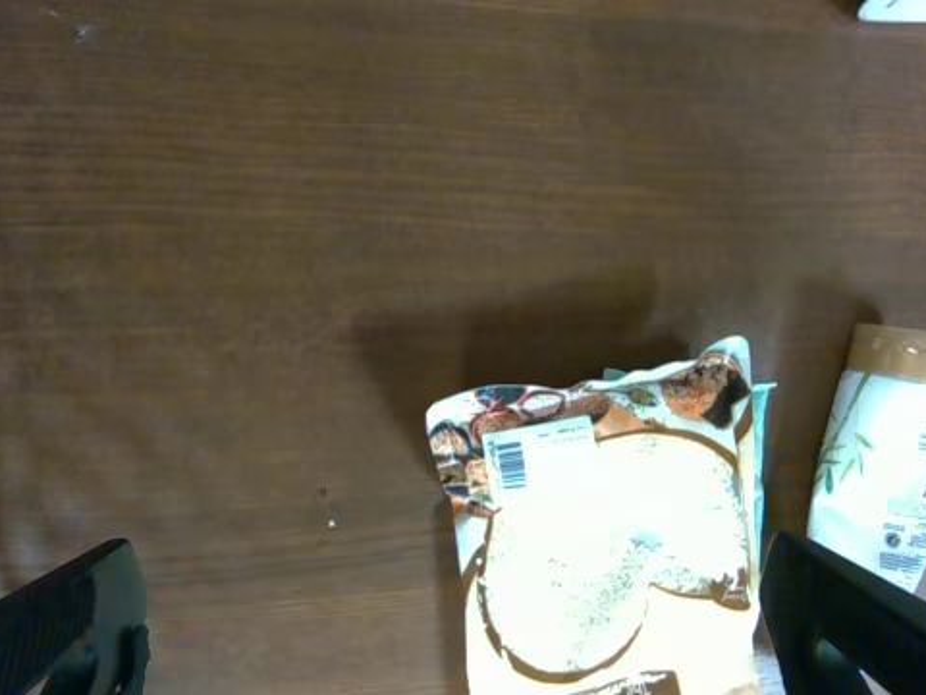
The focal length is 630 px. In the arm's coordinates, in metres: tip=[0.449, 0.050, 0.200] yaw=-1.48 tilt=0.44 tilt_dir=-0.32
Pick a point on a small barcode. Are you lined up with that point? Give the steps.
Small barcode: at (508, 452)
Going straight down, the gripper lands at: (372, 397)
Gap right in the picture ≈ 0.057 m
Gap up in the picture ≈ -0.020 m
Picture right, in the arm's axes = (cos(yaw), sin(yaw)) = (cos(-1.48), sin(-1.48)) = (0.091, -0.996)
Picture up, in the arm's axes = (-sin(yaw), cos(yaw)) = (0.996, 0.091)
Move = gap right * picture right + gap up * picture up = 0.057 * (0.091, -0.996) + (-0.020) * (0.996, 0.091) = (-0.015, -0.059) m
Target = tip + move = (0.449, 0.050) + (-0.015, -0.059) = (0.434, -0.009) m
Distance to move = sqrt((-0.015)^2 + (-0.059)^2) = 0.061 m
Lined up (within 0.02 m)? 0.061 >= 0.02, so no
